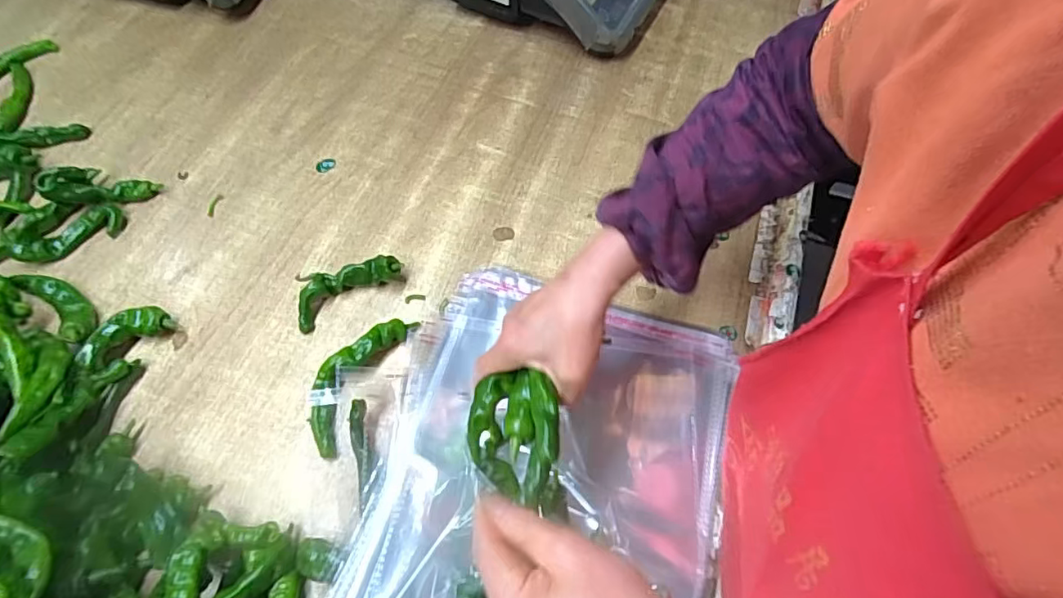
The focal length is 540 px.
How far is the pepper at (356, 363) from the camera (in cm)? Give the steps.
Edges: (404, 320), (321, 457)
Actual size ~ 14.3 cm
Size in the image = sqrt((404 - 321)**2 + (457 - 320)**2) = 160 px
Depth = focal length * actual size / size in the image = 540 * 14.3 / 160 = 48.3 cm
